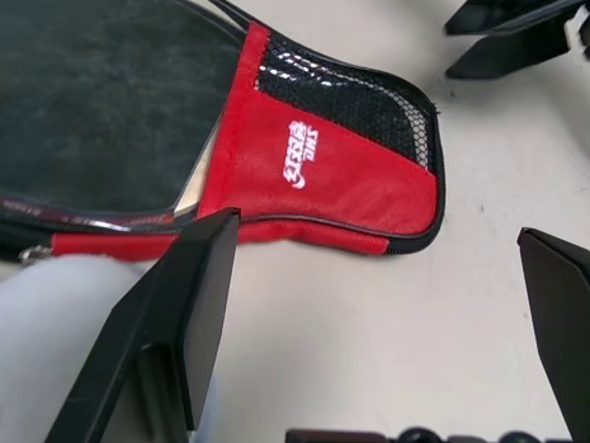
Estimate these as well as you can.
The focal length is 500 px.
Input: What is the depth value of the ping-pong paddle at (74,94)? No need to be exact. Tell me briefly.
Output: About 21 cm from the camera.
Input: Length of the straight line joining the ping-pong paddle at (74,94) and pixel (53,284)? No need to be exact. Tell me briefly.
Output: Looks like 10 cm.
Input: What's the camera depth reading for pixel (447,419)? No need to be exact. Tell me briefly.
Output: 21 cm, roughly.
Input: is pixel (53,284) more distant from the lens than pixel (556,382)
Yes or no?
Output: Yes.
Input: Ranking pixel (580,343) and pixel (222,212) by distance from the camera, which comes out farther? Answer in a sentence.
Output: Pixel (222,212) is the more distant one.
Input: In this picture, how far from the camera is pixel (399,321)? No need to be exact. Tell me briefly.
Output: 23 cm or so.
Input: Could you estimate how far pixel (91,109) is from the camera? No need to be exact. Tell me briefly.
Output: About 21 cm.
